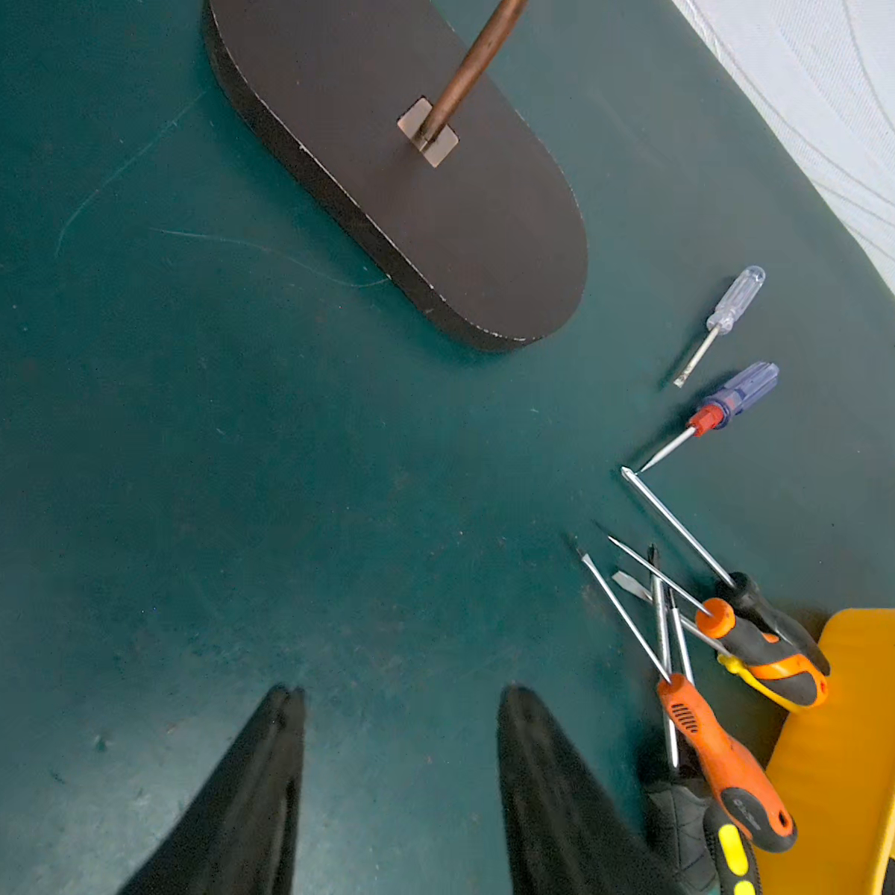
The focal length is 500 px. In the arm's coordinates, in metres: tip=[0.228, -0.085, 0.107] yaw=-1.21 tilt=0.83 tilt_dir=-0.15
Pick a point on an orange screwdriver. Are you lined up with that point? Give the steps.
Orange screwdriver: pixel (741, 787)
Spot straight below the gripper: (274, 644)
Gap right in the picture: about 0.205 m
Gap up in the picture: about -0.068 m
Picture right, in the arm's axes = (cos(yaw), sin(yaw)) = (cos(-1.21), sin(-1.21)) = (0.353, -0.936)
Picture up, in the arm's axes = (-sin(yaw), cos(yaw)) = (0.936, 0.353)
Move = gap right * picture right + gap up * picture up = 0.205 * (0.353, -0.936) + (-0.068) * (0.936, 0.353) = (0.009, -0.216) m
New position = tip + move = (0.228, -0.085) + (0.009, -0.216) = (0.237, -0.301) m
Distance to move = sqrt(0.009^2 + (-0.216)^2) = 0.216 m
Lined up (within 0.02 m)? 0.216 >= 0.02, so no
